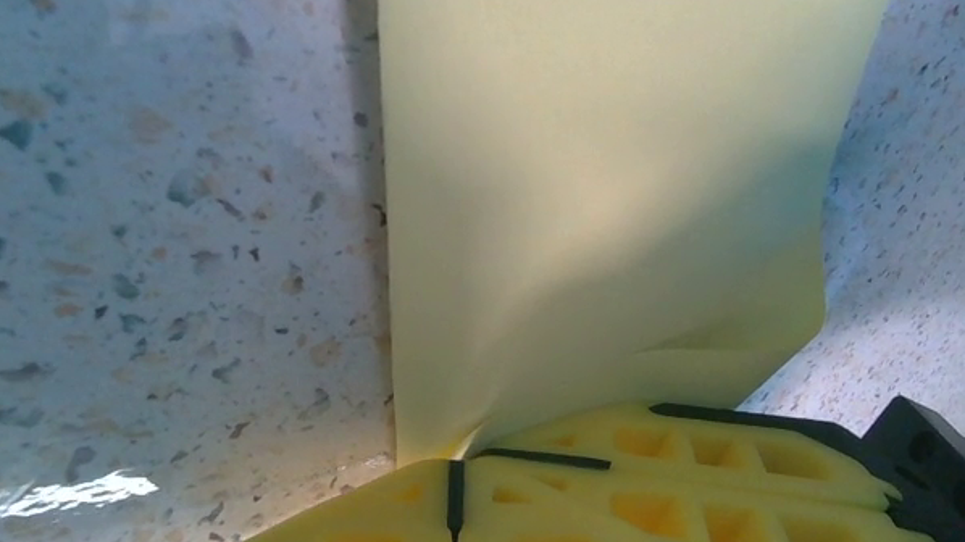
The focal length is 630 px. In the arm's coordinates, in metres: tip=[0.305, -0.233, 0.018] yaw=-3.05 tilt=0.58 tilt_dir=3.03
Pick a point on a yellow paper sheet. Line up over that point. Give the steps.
Yellow paper sheet: pixel (622, 57)
Where the gripper would land: (429, 455)
Offset right in the picture: about 0.030 m
Offset up in the picture: about 0.057 m
Picture right, in the arm's axes = (cos(yaw), sin(yaw)) = (cos(-3.05), sin(-3.05)) = (-0.996, -0.091)
Picture up, in the arm's axes = (-sin(yaw), cos(yaw)) = (0.091, -0.996)
Move = offset right * picture right + offset up * picture up = 0.030 * (-0.996, -0.091) + 0.057 * (0.091, -0.996) = (-0.025, -0.060) m
Goal = tip + move = (0.305, -0.233) + (-0.025, -0.060) = (0.280, -0.293) m
Length of the move = sqrt((-0.025)^2 + (-0.060)^2) = 0.065 m
Lined up before the move (within 0.02 m)? 0.065 >= 0.02, so no
